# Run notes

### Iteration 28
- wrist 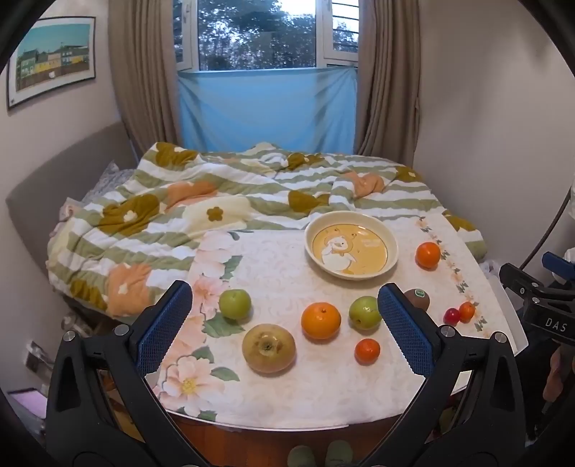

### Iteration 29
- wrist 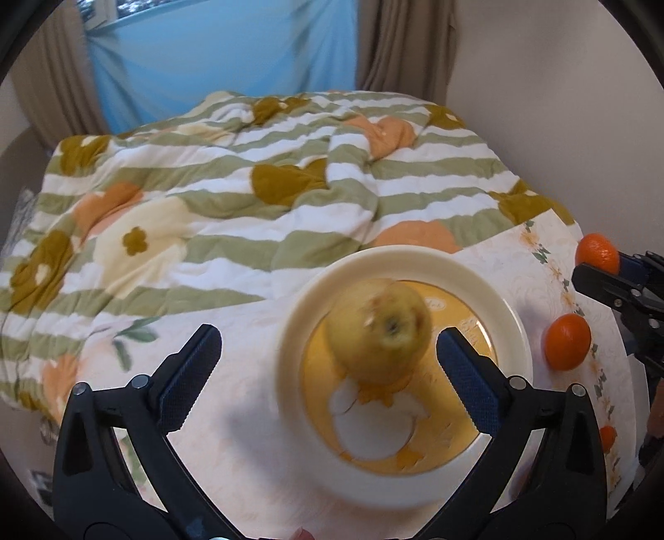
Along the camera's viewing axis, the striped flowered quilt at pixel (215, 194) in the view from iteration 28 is 97.3 centimetres out.
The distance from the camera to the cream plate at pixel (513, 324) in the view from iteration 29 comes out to 16.7 centimetres.
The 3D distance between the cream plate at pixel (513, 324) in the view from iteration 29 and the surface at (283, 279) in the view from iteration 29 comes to 32.0 centimetres.
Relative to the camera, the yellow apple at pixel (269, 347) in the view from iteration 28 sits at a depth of 24.5 centimetres.
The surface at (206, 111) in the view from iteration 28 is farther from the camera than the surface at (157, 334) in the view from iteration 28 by 135.9 centimetres.
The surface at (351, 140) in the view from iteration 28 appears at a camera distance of 161.1 centimetres.
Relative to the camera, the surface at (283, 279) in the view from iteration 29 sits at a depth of 39.4 centimetres.
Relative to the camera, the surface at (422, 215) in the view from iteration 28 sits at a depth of 84.6 centimetres.
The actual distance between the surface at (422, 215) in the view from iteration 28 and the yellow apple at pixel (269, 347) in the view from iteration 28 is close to 88.3 centimetres.
